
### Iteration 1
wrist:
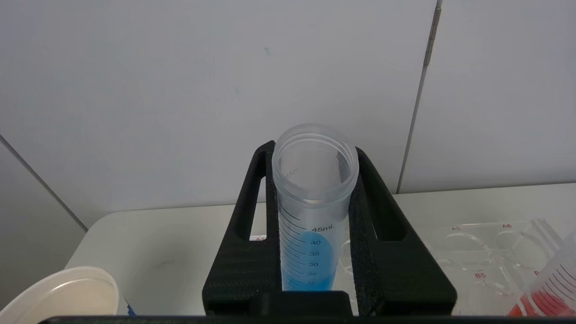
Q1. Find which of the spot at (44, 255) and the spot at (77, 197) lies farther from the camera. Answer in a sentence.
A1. The spot at (44, 255) is more distant.


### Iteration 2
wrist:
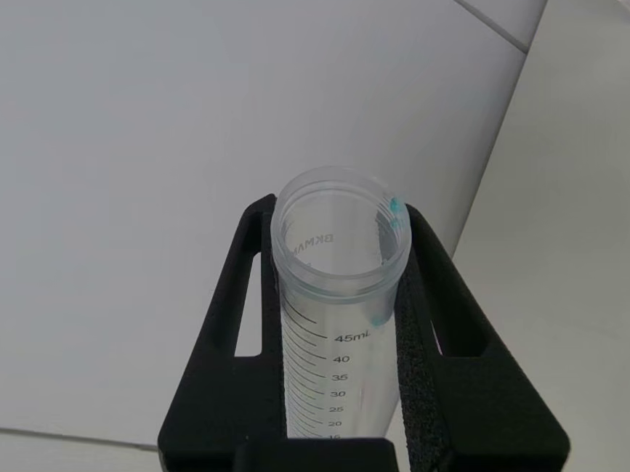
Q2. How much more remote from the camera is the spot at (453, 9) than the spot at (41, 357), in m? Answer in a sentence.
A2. The gap is 0.095m.

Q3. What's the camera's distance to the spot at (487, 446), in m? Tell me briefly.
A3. 0.064m, roughly.

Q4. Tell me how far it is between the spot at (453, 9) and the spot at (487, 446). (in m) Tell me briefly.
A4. Around 0.395m, point to point.

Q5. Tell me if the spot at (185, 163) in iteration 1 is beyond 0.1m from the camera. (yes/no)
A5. Yes.

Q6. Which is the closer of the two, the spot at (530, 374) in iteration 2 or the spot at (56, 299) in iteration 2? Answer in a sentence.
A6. The closer one is the spot at (56, 299) in iteration 2.

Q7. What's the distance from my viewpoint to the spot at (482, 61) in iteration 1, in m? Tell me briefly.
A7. About 0.248m from the camera.

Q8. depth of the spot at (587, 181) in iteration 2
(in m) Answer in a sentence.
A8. The spot at (587, 181) in iteration 2 sits about 0.343m away.

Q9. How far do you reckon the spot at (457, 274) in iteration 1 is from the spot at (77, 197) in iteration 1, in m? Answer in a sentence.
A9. My estimate is 0.428m.

